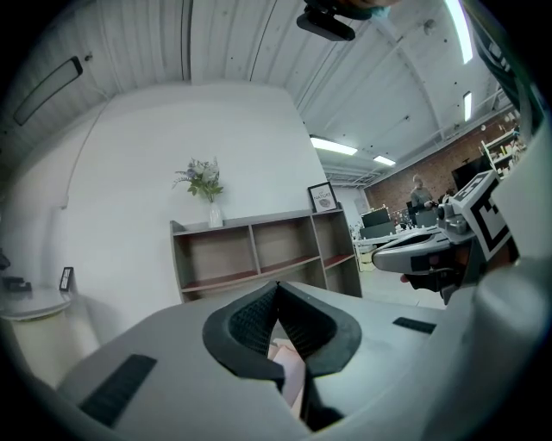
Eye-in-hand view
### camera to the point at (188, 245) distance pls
559 mm

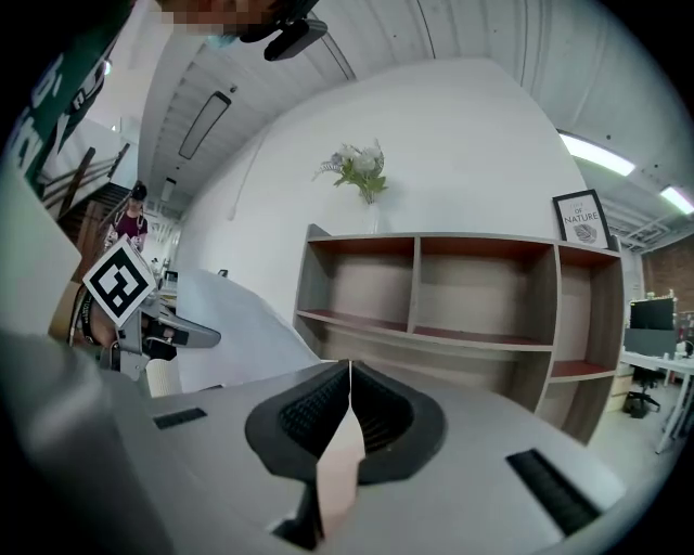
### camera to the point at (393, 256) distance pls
507 mm

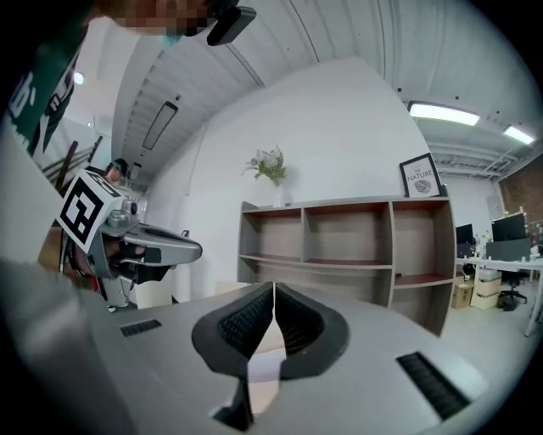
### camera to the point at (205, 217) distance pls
1097 mm

